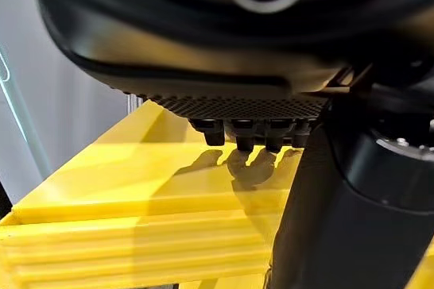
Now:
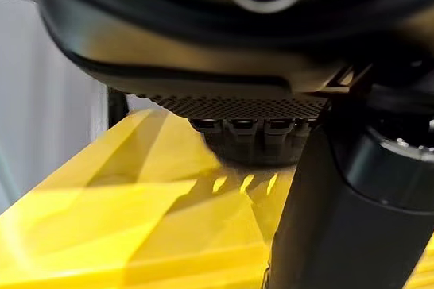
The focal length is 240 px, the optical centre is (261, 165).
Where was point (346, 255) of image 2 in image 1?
on the gripper
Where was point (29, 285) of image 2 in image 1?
[114, 204]
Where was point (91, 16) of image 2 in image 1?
on the gripper
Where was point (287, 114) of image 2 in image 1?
on the gripper
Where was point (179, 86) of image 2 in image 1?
on the gripper
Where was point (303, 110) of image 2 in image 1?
on the gripper
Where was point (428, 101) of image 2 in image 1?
on the gripper
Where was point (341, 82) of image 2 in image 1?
on the gripper
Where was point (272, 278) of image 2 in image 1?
on the gripper
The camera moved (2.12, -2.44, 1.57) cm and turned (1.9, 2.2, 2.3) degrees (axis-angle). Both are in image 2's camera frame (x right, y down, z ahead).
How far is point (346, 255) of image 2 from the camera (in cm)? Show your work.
In image 1: it moves with the camera, so can't triangulate
Estimated depth: about 6.3 cm
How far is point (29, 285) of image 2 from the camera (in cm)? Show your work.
In image 1: (114, 204)
Lens distortion: small
Corrected for the turn = (114, 204) rotated by (-1.9, -2.2, -2.3) degrees = (102, 220)
Disparity in x = 102 - 29 = 73 px
Pixels from centre = 102 - 261 = -159 px
Depth = (focal length * move right - pixels from centre * move ahead) / disparity = (240 * 2.12 - (-159) * 1.57) / 73 = (508.8 - (-249.63)) / 73 = 758.43 / 73 = 10.4 cm
